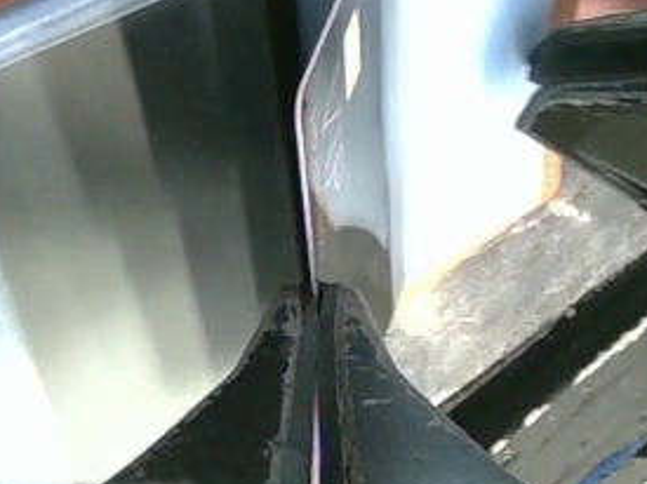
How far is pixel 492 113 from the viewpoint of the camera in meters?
0.209

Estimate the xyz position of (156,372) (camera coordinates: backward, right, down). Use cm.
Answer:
(-17.7, -2.9, 2.2)

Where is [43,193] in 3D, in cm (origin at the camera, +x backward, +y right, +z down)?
(-14.3, -3.9, -0.7)

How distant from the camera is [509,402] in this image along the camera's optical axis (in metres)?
0.297

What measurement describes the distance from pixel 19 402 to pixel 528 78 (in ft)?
0.381

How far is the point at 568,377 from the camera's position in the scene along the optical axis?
1.012 ft

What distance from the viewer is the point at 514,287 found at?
0.259 m

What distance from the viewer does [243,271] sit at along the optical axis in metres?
0.181

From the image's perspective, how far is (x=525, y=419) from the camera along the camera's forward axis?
299 millimetres

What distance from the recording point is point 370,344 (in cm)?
11.6

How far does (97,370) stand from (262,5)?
0.064m

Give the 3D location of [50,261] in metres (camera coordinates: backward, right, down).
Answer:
(-0.150, -0.040, 0.003)

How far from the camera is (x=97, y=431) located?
0.568 feet

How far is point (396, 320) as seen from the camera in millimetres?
228

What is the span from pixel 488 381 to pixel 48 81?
0.185 meters

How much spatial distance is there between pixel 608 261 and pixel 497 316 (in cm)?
5.0
